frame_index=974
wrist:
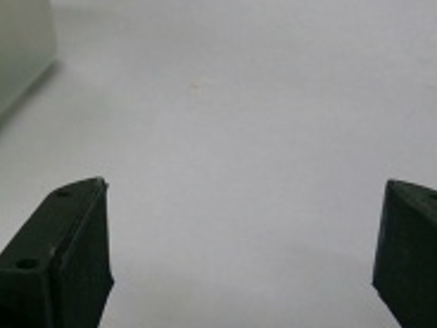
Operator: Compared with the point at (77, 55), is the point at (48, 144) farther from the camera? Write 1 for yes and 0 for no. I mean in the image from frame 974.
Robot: 0
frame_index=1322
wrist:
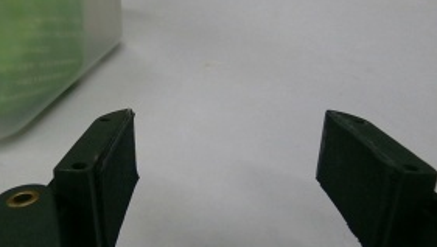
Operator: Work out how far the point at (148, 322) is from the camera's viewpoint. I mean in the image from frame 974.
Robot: 13.5 centimetres
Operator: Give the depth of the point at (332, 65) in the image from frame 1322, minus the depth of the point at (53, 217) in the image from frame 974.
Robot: 14.5 centimetres
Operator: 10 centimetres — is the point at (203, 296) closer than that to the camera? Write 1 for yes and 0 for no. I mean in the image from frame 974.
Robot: 0
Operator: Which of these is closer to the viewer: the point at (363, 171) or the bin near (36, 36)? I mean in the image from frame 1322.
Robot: The point at (363, 171)
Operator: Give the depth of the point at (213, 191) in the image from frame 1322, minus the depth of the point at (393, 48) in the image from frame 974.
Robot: -8.1 centimetres
